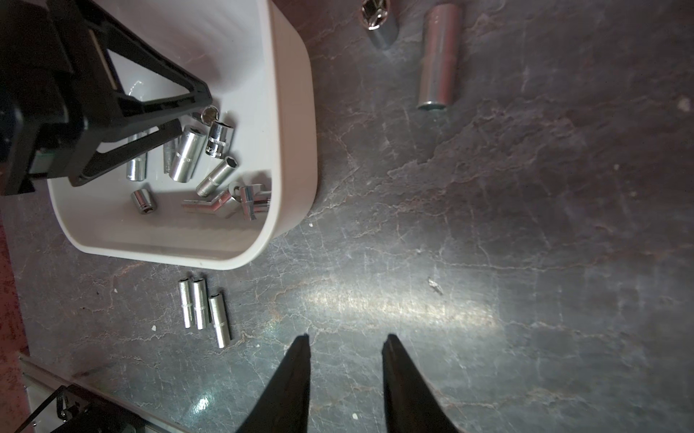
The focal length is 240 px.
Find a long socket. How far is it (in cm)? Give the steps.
Pixel: (198, 284)
Edge pixels: (198, 279), (202, 328)
Size in pixels = sqrt((202 - 198)**2 + (328 - 279)**2) = 49 px
Real size ~ 4.8 cm
Depth = focal length * real size / size in pixels = 240 * 4.8 / 49 = 23.5 cm
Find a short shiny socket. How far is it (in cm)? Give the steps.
Pixel: (220, 134)
Edge pixels: (213, 156), (224, 123)
Size in pixels = sqrt((224 - 213)**2 + (156 - 123)**2) = 35 px
Real size ~ 2.8 cm
Depth = focal length * real size / size in pixels = 240 * 2.8 / 35 = 19.2 cm
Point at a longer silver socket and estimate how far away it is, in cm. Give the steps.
Pixel: (444, 15)
Edge pixels: (422, 55), (457, 58)
Size in pixels = sqrt((457 - 422)**2 + (58 - 55)**2) = 35 px
Real size ~ 1.8 cm
Depth = focal length * real size / size in pixels = 240 * 1.8 / 35 = 12.3 cm
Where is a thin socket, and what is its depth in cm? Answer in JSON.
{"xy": [225, 169], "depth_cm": 20.8}
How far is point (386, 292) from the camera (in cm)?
17.6
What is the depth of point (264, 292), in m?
0.223
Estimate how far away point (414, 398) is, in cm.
6.4
